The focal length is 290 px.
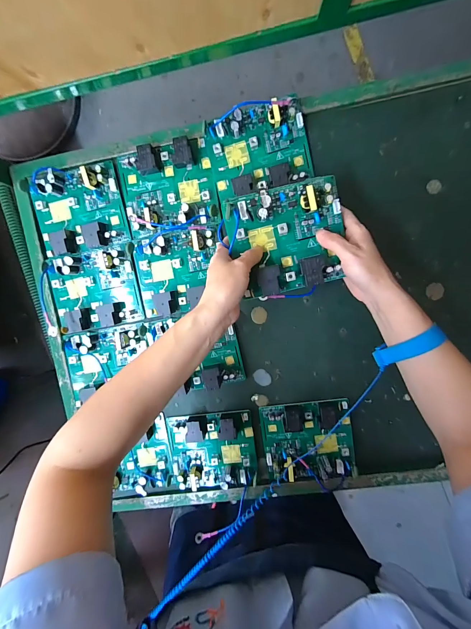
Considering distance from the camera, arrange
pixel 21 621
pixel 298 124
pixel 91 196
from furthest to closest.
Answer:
pixel 91 196, pixel 298 124, pixel 21 621

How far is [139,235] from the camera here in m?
0.416

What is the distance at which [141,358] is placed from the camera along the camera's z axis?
27.4cm

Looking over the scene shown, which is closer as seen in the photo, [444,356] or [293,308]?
[444,356]

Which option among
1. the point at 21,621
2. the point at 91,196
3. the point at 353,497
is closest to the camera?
the point at 21,621

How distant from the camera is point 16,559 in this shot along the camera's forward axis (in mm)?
203

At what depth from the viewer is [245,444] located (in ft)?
1.439

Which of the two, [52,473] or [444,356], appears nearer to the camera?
[52,473]

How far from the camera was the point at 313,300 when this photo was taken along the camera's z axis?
0.408 m

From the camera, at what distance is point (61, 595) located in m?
0.166

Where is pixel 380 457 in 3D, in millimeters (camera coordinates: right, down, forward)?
(218, 215, 432)

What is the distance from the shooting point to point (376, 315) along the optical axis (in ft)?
1.057

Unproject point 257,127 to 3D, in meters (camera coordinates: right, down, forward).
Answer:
(0.029, -0.246, 0.378)

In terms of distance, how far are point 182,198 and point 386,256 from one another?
29.6 centimetres

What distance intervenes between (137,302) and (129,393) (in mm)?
197

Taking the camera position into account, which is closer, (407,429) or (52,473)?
(52,473)

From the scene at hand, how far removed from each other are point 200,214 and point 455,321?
0.386m

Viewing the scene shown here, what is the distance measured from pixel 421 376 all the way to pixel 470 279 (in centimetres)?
17.9

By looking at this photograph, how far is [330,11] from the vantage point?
0.767 feet

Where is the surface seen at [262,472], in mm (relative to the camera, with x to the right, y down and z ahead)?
(42, 244, 443)

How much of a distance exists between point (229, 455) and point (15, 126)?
1301 millimetres

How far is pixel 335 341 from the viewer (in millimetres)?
412

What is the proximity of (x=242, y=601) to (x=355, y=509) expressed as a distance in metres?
1.137
